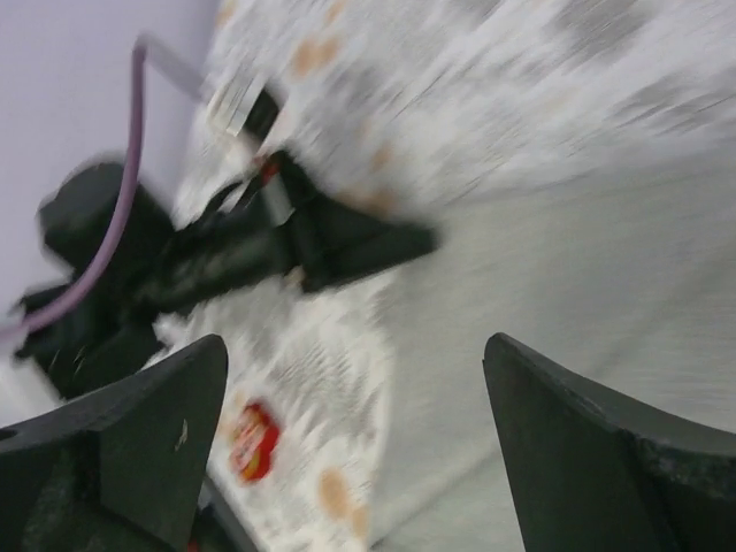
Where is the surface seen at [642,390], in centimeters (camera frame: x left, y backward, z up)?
(-13.4, -24.4, -5.6)

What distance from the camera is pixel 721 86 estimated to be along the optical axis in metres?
0.232

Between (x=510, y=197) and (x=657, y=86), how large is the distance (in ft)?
0.308

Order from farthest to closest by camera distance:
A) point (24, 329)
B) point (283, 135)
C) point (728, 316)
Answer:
point (283, 135)
point (24, 329)
point (728, 316)

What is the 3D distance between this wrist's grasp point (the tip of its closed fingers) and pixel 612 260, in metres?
0.174

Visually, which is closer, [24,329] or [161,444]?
[161,444]

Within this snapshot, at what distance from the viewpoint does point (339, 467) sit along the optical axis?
402 millimetres

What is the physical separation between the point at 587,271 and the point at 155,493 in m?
0.240

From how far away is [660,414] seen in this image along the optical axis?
0.086 m

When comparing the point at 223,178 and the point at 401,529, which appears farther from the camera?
the point at 223,178

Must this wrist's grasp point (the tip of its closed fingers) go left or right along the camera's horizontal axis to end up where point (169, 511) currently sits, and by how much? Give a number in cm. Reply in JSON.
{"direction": "left", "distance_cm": 3.8}

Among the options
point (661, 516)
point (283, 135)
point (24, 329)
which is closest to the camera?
point (661, 516)

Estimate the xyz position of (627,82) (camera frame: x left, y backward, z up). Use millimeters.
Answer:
(-136, -263, 102)

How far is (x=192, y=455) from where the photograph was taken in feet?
0.383

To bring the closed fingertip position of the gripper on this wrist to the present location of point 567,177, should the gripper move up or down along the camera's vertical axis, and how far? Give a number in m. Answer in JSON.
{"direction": "up", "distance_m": 0.075}

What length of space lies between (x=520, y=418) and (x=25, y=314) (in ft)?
1.111

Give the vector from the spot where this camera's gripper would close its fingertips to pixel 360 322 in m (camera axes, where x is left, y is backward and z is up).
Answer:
(0.002, -0.250, -0.017)

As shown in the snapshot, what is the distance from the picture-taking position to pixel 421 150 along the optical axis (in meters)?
0.367

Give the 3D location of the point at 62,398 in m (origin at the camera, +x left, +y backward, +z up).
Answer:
(0.205, -0.327, -0.082)

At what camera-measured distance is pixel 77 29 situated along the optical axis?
0.607 m

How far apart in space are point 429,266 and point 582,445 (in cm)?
26.8

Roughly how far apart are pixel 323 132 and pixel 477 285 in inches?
8.88

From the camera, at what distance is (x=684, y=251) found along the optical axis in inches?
9.31

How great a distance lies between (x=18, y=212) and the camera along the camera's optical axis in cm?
63.1

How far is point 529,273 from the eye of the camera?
0.295m

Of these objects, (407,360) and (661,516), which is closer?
(661,516)

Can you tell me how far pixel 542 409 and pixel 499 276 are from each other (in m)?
0.213
